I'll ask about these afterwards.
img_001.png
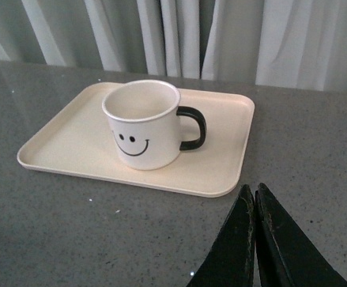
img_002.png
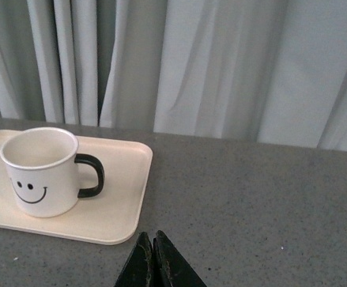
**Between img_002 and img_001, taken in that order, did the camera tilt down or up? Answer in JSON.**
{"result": "down"}

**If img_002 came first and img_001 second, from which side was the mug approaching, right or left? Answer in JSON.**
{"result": "left"}

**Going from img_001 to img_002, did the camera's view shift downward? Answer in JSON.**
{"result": "no"}

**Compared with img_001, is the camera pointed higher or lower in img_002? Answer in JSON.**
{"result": "higher"}

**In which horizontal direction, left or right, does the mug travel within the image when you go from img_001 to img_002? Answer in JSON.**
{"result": "left"}

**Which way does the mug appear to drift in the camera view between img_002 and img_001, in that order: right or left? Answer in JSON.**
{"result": "right"}

